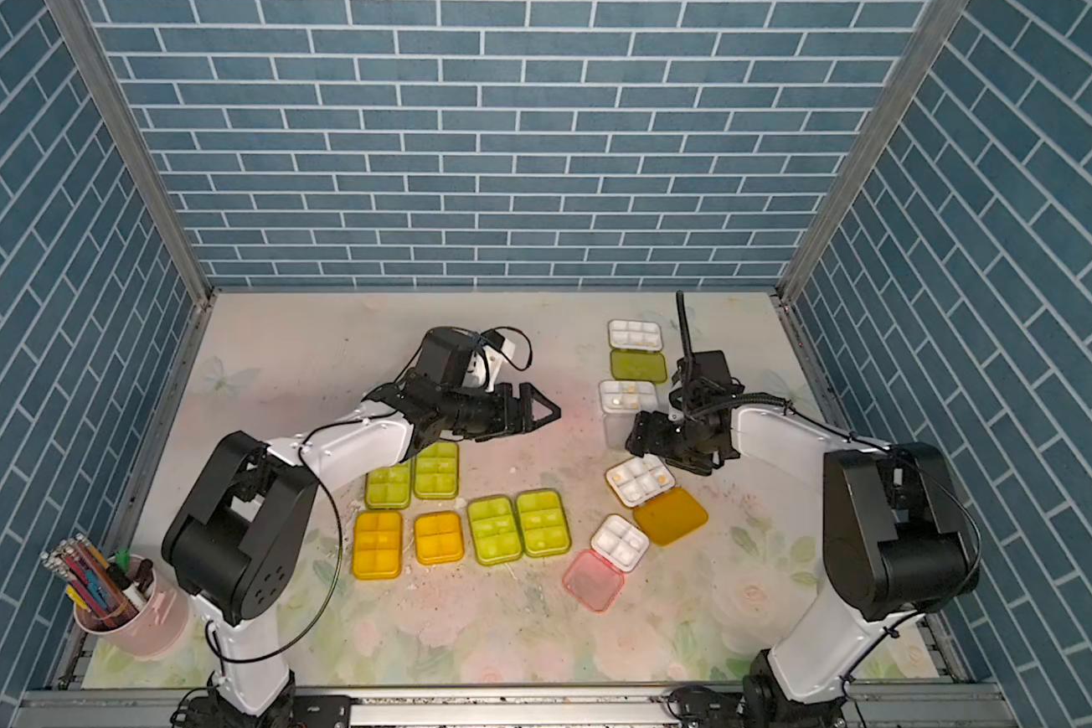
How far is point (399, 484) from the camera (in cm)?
95.6
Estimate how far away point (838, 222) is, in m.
1.116
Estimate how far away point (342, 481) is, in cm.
58.8
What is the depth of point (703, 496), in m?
0.960
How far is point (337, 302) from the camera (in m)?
1.205
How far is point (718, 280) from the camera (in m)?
1.268
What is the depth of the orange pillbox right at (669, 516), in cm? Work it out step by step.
Edges: (645, 534), (693, 498)
Real size ~ 9.5 cm
Size in the image = sqrt((693 - 645)**2 + (534 - 498)**2) = 60 px
Focal length ~ 620 px
Depth = focal length * real size / size in the image = 620 * 9.5 / 60 = 98.2 cm
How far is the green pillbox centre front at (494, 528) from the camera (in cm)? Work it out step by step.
Edges: (488, 494), (501, 563)
Real size ~ 10.3 cm
Size in the image = sqrt((501 - 488)**2 + (563 - 494)**2) = 70 px
Depth = focal length * real size / size in the image = 620 * 10.3 / 70 = 91.2 cm
